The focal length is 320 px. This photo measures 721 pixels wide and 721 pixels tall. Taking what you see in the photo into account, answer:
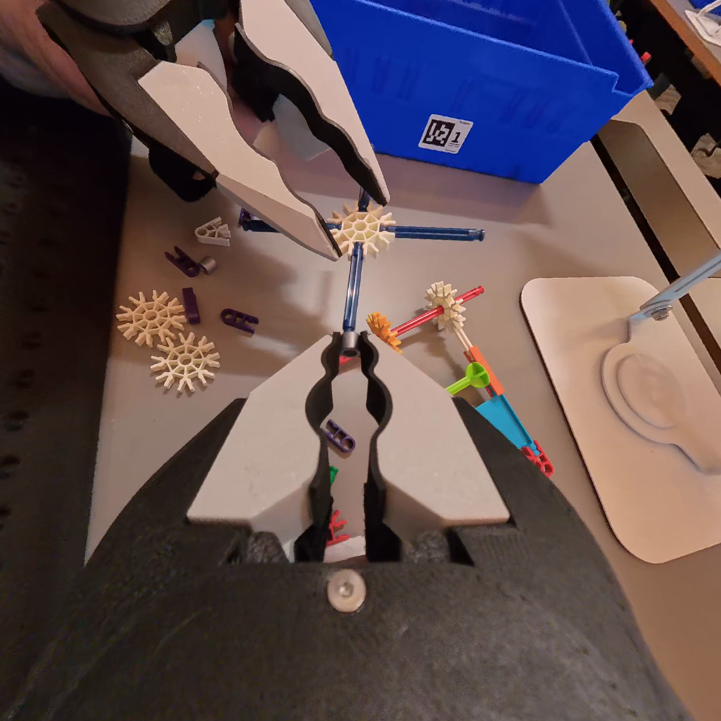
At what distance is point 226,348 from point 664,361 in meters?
0.364

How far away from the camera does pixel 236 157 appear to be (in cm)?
14.0

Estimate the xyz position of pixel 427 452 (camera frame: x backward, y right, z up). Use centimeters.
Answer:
(-7.8, 1.6, -2.2)

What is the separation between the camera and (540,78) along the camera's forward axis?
257 mm

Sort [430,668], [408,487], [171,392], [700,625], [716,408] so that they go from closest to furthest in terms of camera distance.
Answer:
1. [430,668]
2. [408,487]
3. [171,392]
4. [700,625]
5. [716,408]

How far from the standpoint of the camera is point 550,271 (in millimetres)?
311

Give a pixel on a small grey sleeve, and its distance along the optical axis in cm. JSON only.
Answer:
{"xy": [350, 343], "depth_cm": 14.5}

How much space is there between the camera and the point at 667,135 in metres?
0.477

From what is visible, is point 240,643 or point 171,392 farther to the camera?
point 171,392

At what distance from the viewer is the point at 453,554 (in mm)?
61

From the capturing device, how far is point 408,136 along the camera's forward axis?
0.982 feet

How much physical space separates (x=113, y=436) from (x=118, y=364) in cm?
4.2

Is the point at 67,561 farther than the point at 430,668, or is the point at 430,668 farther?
the point at 67,561

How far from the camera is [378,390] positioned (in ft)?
0.335

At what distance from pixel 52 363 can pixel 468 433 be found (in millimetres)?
204

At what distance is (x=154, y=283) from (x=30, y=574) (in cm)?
16.4

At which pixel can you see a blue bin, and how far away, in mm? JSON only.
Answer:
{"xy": [466, 64], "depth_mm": 246}

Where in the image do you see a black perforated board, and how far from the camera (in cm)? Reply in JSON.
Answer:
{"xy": [27, 315], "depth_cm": 16.7}

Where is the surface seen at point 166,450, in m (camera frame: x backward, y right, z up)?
(-0.177, -0.109, -0.050)

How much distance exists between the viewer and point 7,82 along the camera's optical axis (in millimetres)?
195
